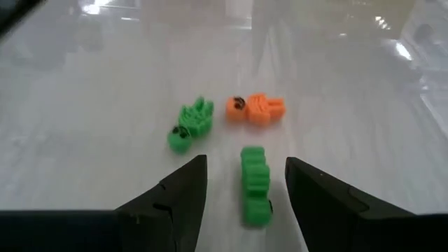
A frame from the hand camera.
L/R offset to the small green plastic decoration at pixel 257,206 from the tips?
4 millimetres to the right
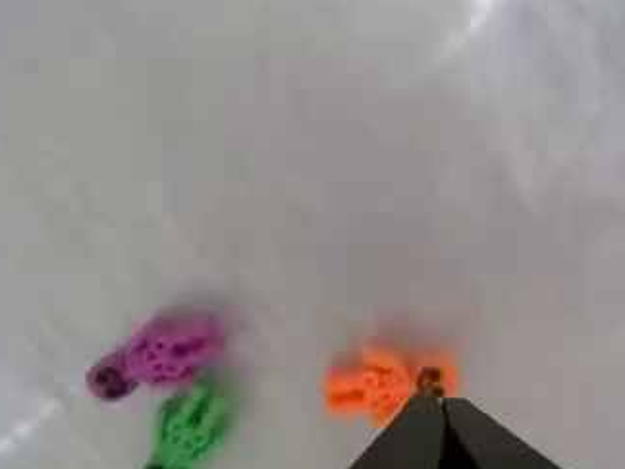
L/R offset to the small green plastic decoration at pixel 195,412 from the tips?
58 millimetres to the left
